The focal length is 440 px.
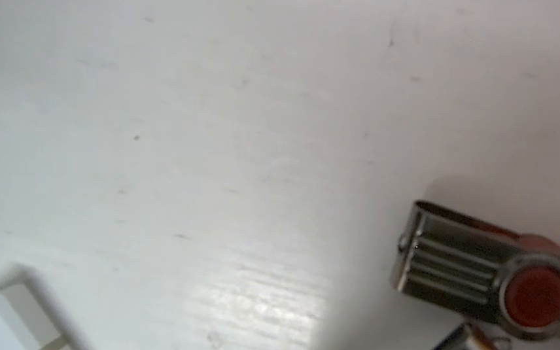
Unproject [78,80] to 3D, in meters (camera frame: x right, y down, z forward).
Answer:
(-0.044, -0.019, 0.117)

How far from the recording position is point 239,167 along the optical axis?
107 mm

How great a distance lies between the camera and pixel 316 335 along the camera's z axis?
0.11 m

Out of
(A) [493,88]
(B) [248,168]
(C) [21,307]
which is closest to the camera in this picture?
(A) [493,88]

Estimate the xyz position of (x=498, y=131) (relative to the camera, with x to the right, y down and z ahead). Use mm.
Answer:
(46, -9, 85)

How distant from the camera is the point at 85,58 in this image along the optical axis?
115mm

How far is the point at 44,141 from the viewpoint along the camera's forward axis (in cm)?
12.3

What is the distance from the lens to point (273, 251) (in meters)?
0.11

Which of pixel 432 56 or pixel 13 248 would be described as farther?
pixel 13 248

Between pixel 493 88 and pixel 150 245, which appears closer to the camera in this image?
pixel 493 88

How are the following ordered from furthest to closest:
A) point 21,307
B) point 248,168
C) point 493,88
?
point 21,307, point 248,168, point 493,88

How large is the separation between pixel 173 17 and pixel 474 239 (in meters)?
0.08

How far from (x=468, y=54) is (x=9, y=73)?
105mm

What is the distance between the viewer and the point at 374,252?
9.9 centimetres

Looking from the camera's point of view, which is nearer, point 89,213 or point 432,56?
point 432,56

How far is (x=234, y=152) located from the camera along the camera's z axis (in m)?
0.11

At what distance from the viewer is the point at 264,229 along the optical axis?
0.353 feet

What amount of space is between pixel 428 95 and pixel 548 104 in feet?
0.08

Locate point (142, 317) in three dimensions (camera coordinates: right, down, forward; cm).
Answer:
(-3.3, 3.5, 12.3)

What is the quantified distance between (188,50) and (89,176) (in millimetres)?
39

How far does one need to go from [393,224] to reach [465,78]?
3.4cm

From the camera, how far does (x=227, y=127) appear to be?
107 mm

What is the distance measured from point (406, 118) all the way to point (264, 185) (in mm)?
36
